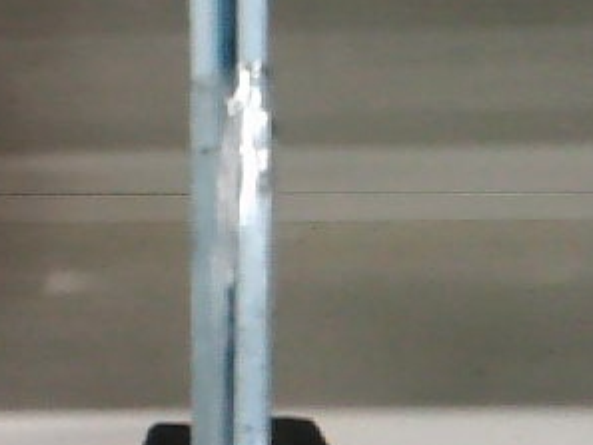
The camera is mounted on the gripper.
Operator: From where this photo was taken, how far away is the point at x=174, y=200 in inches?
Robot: That's 20.0 in.
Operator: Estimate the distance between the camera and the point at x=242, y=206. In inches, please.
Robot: That's 4.0 in.
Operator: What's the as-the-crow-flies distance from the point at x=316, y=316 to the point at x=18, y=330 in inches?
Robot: Close to 6.1 in.
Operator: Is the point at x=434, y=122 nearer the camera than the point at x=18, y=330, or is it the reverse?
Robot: The point at x=18, y=330 is nearer.
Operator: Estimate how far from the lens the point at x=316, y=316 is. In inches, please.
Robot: Depth: 20.5 in.
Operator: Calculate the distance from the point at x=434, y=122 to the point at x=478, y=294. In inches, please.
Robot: I get 4.5 in.
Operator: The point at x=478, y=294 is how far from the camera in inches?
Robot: Maybe 21.3 in.
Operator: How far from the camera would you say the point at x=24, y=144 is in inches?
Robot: I'd say 20.8 in.
